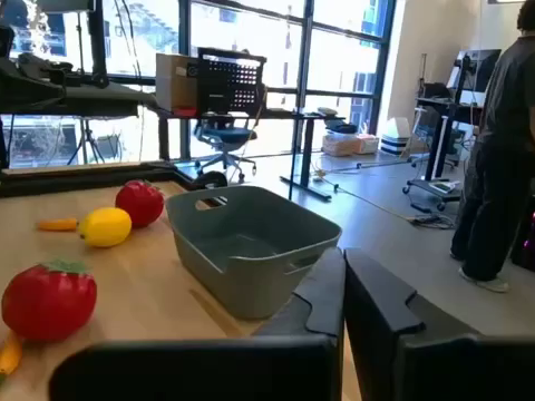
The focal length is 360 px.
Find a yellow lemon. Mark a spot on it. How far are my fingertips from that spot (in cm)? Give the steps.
Where the fingertips would meet: at (348, 262), depth ≈ 10.9 cm
Yellow lemon: at (105, 226), depth ≈ 45.7 cm
Ahead = object depth - fingertip depth = 45.7 - 10.9 = 34.8 cm
Right of the fingertips ≈ -27.6 cm
Down from the fingertips ≈ 1.5 cm
Straight-line distance = sqrt(ahead^2 + right^2 + down^2) = sqrt(34.8^2 + (-27.6)^2 + 1.5^2) = 44.4 cm
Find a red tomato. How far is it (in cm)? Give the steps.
Pixel: (51, 293)
Edge pixels: (49, 263), (49, 340)
Span in the image = 340 - 263 = 77 px
Real span ≈ 6.3 cm
Depth = focal length * real span / span in the image = 360 * 6.3 / 77 = 29.5 cm
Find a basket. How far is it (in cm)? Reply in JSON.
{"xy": [254, 241], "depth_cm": 52.7}
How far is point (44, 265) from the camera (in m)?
0.304
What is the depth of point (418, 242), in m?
2.830
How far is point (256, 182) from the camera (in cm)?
379.7
